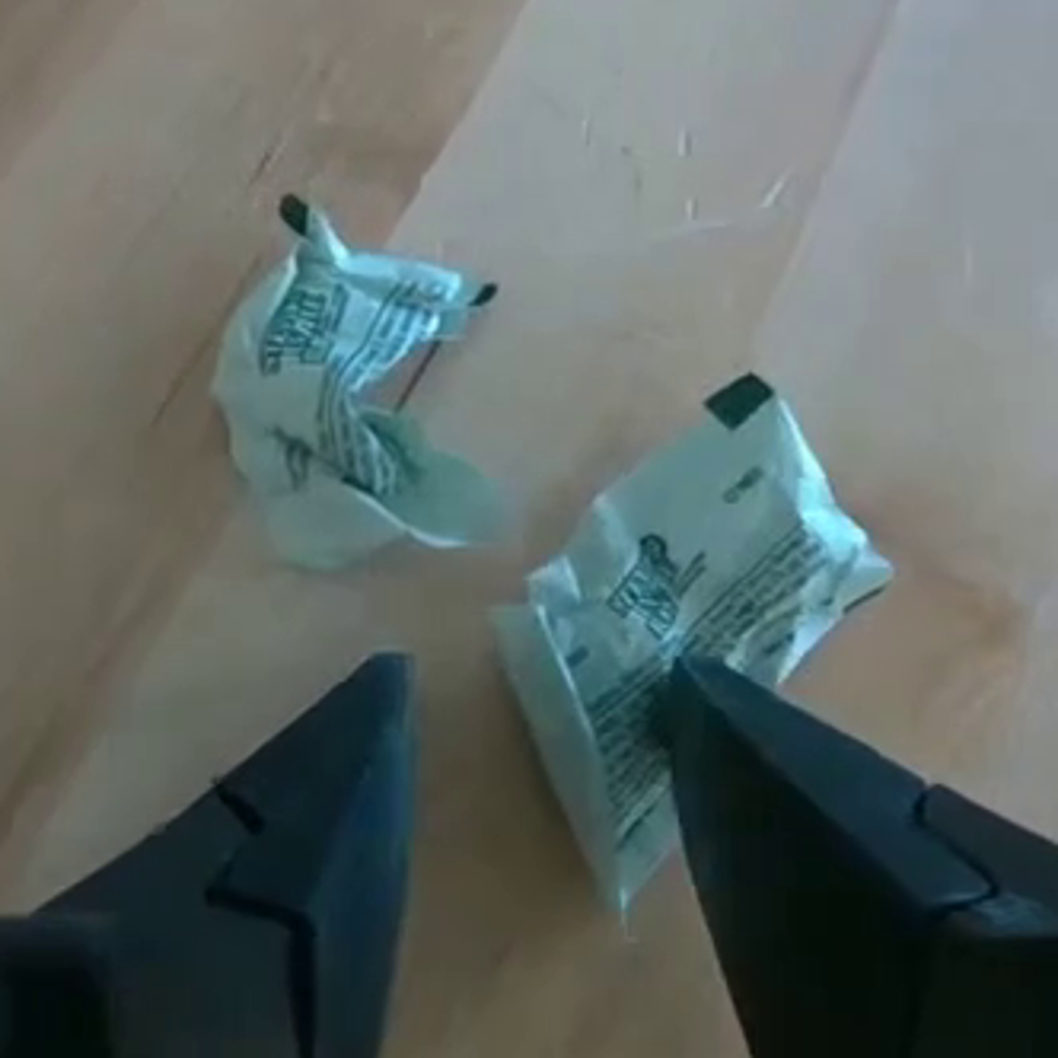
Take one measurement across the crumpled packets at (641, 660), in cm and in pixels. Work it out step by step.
Real size ≈ 4.8 cm
Edge pixels: (549, 776), (810, 450)
Size in the image = √((810 − 549)² + (776 − 450)²) = 418 px
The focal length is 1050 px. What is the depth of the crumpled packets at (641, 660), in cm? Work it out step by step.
Depth = focal length × real size / size in the image = 1050 × 4.8 / 418 = 12.1 cm
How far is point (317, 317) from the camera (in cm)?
10.8
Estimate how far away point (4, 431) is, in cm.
11.4
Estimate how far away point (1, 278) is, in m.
0.12
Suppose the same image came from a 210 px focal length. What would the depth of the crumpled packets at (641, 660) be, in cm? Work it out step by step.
Depth = focal length × real size / size in the image = 210 × 4.8 / 418 = 2.4 cm
